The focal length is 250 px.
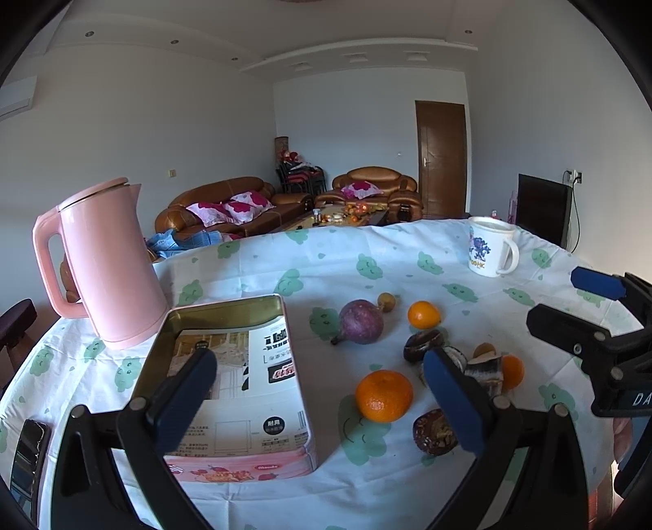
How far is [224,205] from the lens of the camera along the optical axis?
251.4cm

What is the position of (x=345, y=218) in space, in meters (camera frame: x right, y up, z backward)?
(0.227, 0.508, -2.041)

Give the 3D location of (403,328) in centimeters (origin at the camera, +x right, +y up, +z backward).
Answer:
(10.4, -6.1, -29.0)

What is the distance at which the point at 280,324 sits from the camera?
30.3 centimetres

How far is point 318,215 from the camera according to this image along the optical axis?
200.4cm

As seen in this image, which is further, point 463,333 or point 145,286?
point 145,286

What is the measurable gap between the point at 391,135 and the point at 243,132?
2.45 meters

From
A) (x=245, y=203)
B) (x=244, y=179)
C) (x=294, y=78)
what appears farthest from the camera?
(x=294, y=78)

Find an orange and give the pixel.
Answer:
[384,396]

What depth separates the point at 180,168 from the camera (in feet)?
7.93

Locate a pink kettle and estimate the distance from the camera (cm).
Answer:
(110, 264), 24.3 cm

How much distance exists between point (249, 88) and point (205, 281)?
14.354ft

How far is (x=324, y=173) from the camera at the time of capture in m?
4.22

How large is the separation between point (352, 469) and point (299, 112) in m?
4.93

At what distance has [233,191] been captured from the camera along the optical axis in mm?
2979

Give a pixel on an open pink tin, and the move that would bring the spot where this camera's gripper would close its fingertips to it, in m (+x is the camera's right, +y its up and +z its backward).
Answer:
[228, 303], offset (-0.109, 0.005, -0.159)

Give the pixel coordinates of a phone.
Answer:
(29, 453)

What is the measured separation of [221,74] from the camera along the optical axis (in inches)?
100.38

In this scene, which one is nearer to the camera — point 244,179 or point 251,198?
point 251,198

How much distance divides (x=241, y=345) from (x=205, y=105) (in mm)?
3580

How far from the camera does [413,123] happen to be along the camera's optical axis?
339.0 centimetres
